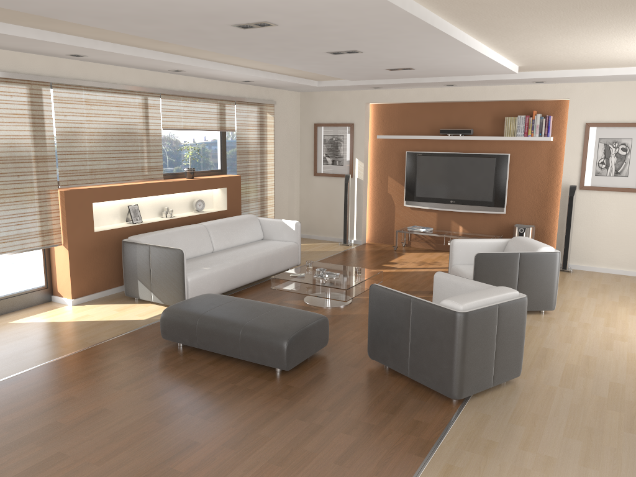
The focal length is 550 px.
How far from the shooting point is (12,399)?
3716mm

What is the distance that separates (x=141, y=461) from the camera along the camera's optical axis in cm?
303

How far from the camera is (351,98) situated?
893 cm

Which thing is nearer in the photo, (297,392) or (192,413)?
(192,413)

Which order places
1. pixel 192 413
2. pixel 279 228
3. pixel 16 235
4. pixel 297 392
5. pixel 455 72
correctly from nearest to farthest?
1. pixel 192 413
2. pixel 297 392
3. pixel 16 235
4. pixel 455 72
5. pixel 279 228

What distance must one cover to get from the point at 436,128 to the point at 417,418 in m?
5.93

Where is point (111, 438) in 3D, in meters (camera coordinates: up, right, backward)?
(-1.18, -1.22, -3.26)

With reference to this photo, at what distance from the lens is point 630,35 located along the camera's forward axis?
14.4 feet

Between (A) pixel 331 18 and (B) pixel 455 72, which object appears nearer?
(A) pixel 331 18

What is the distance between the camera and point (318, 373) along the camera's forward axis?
13.7 feet

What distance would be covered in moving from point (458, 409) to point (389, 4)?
101 inches

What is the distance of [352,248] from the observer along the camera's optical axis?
8.87m

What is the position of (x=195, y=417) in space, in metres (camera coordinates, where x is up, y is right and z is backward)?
(-1.14, -0.78, -3.51)

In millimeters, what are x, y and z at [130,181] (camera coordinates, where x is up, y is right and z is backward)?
(665, -2169, -6379)

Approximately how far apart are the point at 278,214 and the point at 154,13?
5.86m

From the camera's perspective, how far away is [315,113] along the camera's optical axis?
9296 millimetres

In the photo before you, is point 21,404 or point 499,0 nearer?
point 499,0

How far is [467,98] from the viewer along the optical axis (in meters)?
8.03

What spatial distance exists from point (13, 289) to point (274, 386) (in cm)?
324

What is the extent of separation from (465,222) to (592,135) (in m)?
2.16

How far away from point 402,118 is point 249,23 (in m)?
5.47

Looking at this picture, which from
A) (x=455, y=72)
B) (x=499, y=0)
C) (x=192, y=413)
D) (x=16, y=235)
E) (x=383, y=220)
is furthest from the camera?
(x=383, y=220)

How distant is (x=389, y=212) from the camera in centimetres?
918
